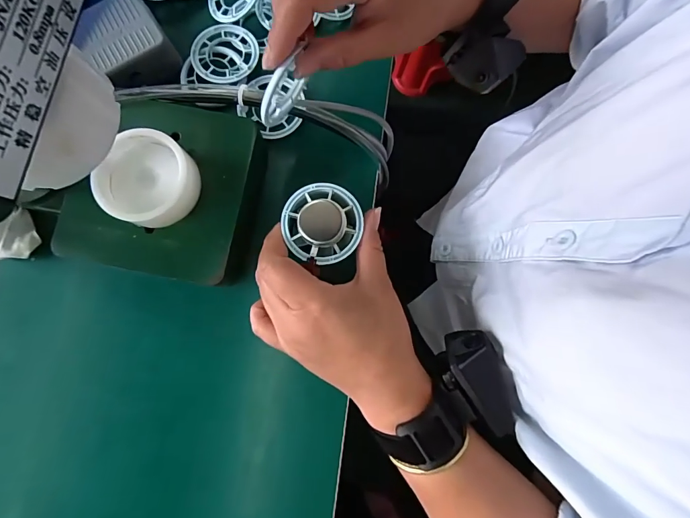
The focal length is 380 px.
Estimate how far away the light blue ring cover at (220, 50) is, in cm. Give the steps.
Endpoints: (189, 54), (260, 54)
Real span ≈ 6.1 cm
Span in pixels = 260 − 189 = 71 px
Depth = focal length × real span / span in pixels = 380 × 6.1 / 71 = 32.6 cm
